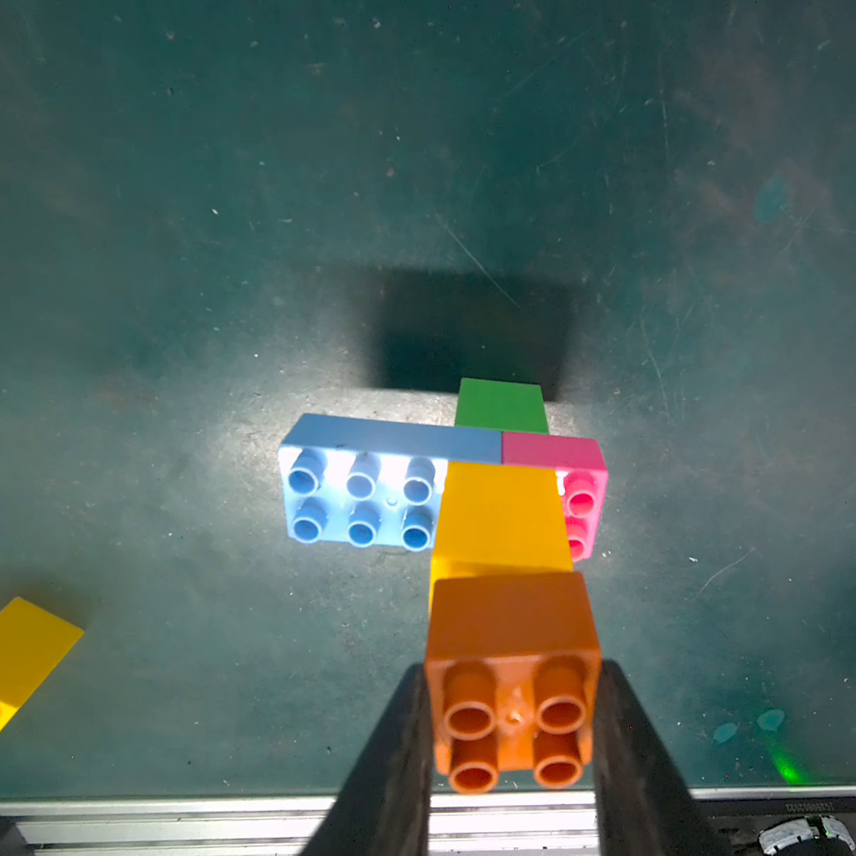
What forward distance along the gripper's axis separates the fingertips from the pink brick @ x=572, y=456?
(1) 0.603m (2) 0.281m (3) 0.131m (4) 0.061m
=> (4)
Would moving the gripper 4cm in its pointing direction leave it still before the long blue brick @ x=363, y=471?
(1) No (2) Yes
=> (2)
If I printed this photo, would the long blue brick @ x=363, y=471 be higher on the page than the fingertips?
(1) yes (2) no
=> (1)
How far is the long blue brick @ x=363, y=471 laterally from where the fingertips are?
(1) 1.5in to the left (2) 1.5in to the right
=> (1)
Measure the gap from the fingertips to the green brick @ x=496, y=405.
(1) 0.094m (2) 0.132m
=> (1)
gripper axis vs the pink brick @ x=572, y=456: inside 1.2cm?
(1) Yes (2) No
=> (2)
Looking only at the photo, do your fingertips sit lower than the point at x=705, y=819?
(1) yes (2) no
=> (2)
